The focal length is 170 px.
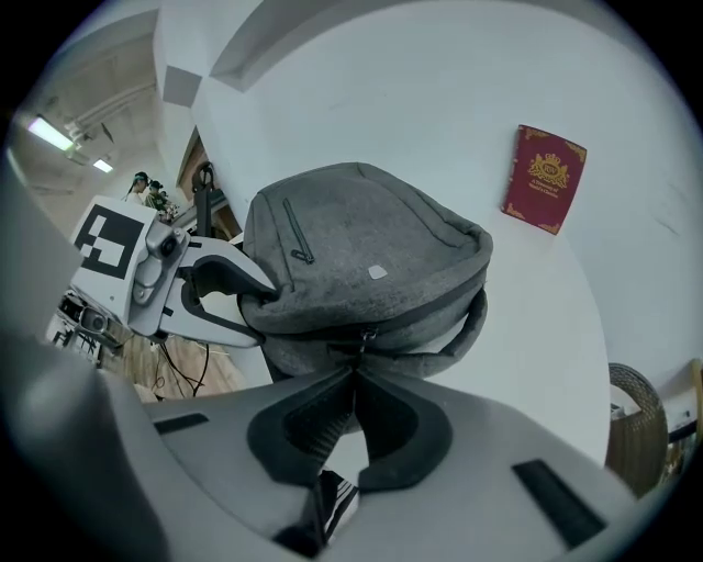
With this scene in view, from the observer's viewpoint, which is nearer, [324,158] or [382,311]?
[382,311]

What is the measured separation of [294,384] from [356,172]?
376 millimetres

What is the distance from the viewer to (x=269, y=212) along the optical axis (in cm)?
28.6

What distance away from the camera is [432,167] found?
0.399m

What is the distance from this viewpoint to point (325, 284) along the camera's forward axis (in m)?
0.191

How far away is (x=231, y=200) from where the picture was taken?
36.82 inches

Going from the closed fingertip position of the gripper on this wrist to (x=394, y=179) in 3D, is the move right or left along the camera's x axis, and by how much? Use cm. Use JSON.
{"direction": "right", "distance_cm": 8.7}

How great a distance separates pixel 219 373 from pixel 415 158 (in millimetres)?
1562

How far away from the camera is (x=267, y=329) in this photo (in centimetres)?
12.5

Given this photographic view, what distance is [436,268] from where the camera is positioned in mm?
182

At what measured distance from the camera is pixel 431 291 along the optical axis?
0.345ft

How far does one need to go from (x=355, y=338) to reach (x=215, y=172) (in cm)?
140.8

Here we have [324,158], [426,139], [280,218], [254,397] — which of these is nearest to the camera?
[254,397]

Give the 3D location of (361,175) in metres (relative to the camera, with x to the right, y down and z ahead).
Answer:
(0.017, -0.230, 0.309)

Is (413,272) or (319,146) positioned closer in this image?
(413,272)

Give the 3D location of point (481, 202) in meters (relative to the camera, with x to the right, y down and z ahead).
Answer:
(0.367, -0.237, 0.379)

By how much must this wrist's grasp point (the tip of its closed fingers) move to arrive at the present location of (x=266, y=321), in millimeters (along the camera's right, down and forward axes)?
(-65, -23, 20)

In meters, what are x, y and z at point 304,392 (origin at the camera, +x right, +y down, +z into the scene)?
(-0.023, 0.050, 0.068)

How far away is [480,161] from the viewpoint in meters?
0.311

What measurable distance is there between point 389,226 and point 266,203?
25.4 cm

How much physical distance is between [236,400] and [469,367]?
204mm

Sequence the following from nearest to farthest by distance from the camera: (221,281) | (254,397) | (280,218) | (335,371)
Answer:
(254,397), (335,371), (221,281), (280,218)

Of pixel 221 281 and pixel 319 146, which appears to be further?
pixel 319 146

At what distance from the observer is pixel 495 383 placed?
0.420ft

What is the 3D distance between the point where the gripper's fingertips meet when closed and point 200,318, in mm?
133

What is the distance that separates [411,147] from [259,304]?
551mm

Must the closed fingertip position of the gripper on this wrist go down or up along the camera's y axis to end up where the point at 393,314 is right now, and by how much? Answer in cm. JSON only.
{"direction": "up", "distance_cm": 3.5}
